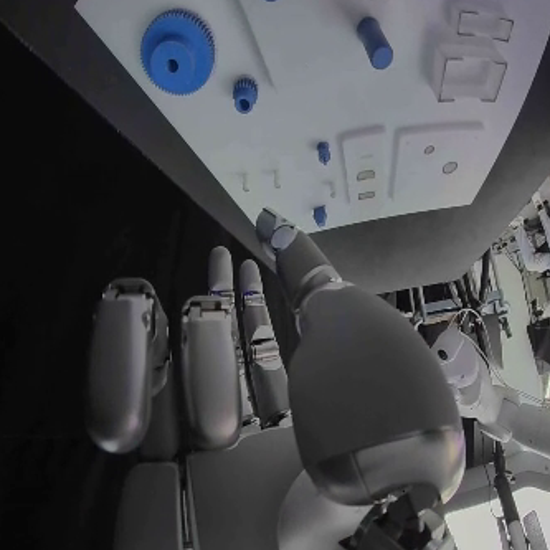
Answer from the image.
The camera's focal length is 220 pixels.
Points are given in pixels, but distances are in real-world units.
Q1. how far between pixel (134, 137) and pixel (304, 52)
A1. 7.7 inches

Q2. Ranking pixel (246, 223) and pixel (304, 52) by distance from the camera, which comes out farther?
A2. Pixel (246, 223)

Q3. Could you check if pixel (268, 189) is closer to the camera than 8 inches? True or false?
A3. False

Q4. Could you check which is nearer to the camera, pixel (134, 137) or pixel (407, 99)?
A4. Pixel (407, 99)

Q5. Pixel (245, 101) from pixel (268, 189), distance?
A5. 5.0 inches

